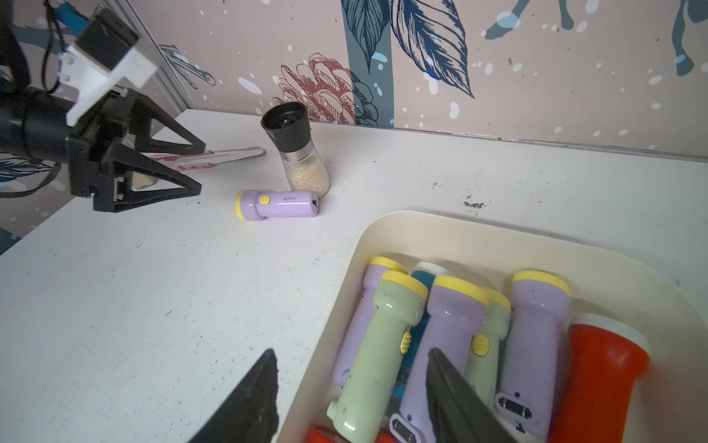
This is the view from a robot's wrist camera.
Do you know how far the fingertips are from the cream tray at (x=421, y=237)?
204 mm
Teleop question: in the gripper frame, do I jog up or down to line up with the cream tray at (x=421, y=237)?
down
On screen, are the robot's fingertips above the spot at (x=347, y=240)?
no
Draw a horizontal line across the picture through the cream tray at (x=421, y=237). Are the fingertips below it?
yes
